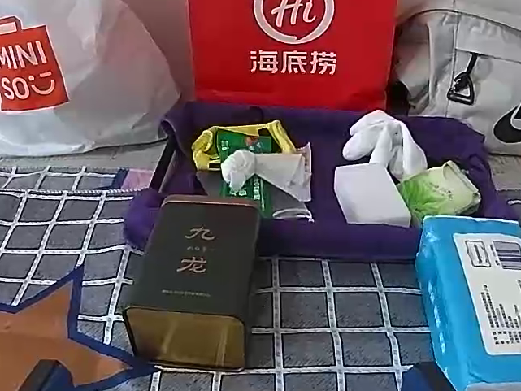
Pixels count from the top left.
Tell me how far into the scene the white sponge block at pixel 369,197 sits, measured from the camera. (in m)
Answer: Estimated at 0.437 meters.
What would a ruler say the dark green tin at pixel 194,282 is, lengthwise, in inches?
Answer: Maybe 5.1 inches.
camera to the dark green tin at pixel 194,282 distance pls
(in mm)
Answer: The camera is 321 millimeters from the dark green tin at pixel 194,282.
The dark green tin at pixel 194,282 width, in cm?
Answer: Somewhere near 7.7 centimeters.
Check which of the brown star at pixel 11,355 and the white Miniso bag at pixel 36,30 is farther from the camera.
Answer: The white Miniso bag is further.
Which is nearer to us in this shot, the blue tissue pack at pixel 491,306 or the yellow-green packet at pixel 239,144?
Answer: The blue tissue pack is nearer the lens.
